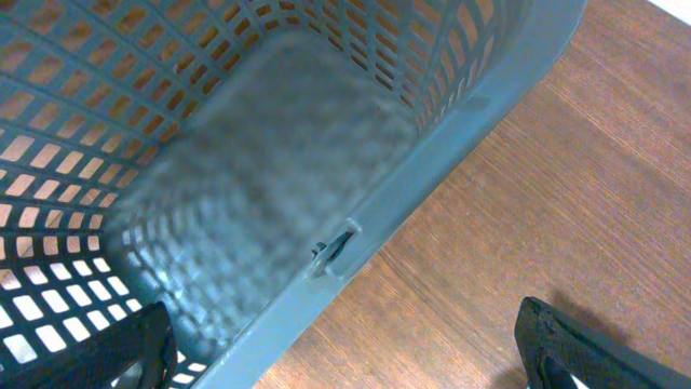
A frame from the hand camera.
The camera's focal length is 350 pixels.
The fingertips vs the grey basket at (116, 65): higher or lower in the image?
In the image, the fingertips appear lower than the grey basket at (116, 65).

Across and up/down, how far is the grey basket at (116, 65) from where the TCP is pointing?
Adjust 7.5 inches to the left and 1.7 inches up.

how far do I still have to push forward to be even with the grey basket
About 9.2 inches along the axis.

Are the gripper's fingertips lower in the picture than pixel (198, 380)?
No.

